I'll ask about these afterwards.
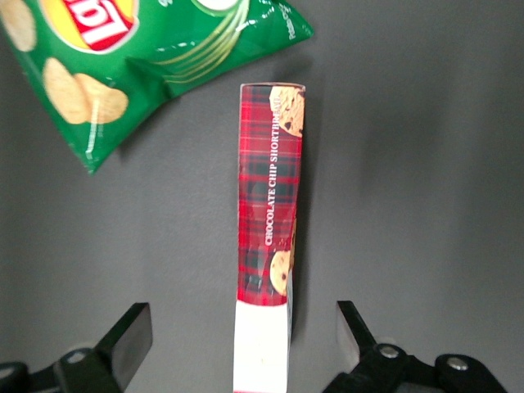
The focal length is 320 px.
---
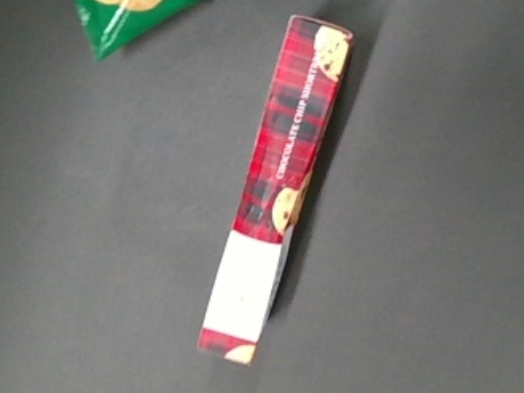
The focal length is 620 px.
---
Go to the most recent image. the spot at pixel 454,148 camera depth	0.469 meters
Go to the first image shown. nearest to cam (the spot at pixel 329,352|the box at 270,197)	The box at 270,197
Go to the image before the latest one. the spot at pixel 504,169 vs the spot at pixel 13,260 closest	The spot at pixel 504,169
